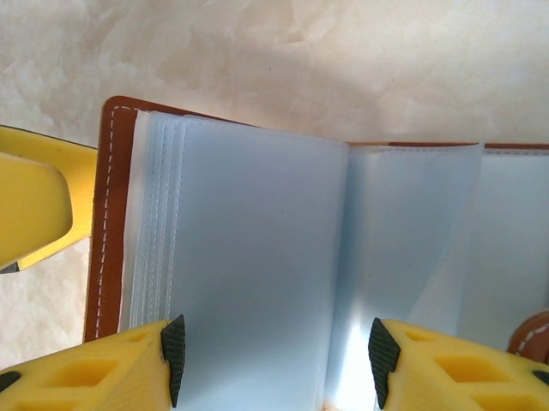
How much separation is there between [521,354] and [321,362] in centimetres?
5.7

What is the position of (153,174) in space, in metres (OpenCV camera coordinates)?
(-0.031, -0.009, 0.088)

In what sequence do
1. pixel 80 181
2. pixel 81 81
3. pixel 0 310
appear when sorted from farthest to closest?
pixel 0 310 > pixel 81 81 > pixel 80 181

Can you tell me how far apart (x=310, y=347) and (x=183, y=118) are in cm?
7.7

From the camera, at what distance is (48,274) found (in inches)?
9.29

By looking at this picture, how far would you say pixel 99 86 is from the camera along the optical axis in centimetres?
20.8

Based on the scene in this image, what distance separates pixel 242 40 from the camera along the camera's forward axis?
15.2 cm

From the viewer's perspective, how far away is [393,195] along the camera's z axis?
106 millimetres

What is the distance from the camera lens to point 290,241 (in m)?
0.10

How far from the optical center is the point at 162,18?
18.0cm

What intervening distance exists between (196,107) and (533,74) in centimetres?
13.4

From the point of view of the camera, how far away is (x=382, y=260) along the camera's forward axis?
0.11 m

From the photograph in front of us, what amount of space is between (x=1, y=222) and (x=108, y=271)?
0.108 ft

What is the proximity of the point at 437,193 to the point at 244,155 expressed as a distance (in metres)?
0.06

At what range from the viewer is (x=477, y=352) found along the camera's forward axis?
0.07m

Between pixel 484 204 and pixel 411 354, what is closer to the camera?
pixel 411 354

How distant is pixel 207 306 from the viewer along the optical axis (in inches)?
3.62

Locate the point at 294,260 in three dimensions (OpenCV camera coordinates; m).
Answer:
(0.006, 0.015, 0.101)

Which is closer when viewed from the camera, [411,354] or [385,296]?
[411,354]

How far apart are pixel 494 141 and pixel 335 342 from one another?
0.266 ft

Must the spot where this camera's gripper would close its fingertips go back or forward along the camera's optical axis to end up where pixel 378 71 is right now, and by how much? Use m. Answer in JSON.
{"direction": "forward", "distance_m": 0.028}

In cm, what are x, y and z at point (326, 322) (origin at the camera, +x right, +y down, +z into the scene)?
(1.7, 3.6, 10.8)

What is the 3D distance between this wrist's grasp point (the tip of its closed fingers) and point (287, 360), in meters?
0.01

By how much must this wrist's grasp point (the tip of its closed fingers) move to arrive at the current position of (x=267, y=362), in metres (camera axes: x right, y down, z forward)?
(-0.003, 0.010, 0.006)

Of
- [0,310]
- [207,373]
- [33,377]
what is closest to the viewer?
[33,377]

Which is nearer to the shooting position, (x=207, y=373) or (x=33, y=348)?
(x=207, y=373)

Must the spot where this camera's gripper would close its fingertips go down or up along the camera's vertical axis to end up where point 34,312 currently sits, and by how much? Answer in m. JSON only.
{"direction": "down", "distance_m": 0.041}
